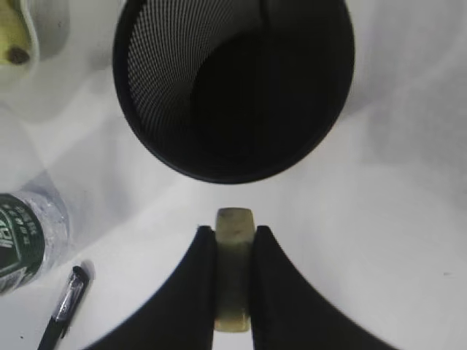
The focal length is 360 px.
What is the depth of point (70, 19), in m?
0.24
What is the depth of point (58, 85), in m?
0.25
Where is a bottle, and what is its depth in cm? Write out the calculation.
Position in the image: (33, 224)
Endpoints: (34, 193), (34, 279)
Apparent span = 279 - 193 = 86 px
Physical span ≈ 5.5 cm
Depth = focal length · physical span / apparent span = 360 · 5.5 / 86 = 23.0 cm
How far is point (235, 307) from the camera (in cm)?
10.2
